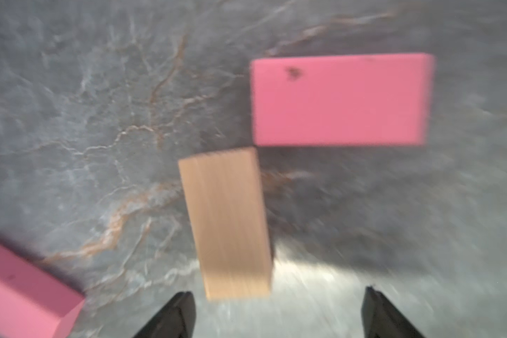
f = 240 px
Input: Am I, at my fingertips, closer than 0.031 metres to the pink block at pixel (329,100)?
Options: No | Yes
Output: No
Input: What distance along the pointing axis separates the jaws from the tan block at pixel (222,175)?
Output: 2.0 centimetres.
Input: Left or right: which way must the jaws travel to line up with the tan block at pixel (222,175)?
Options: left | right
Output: left
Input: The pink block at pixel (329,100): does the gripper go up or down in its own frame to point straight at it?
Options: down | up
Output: up
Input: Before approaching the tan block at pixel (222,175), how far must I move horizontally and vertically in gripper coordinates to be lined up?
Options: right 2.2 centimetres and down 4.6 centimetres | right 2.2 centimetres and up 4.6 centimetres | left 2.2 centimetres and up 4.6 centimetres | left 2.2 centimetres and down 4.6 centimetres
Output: left 2.2 centimetres and up 4.6 centimetres
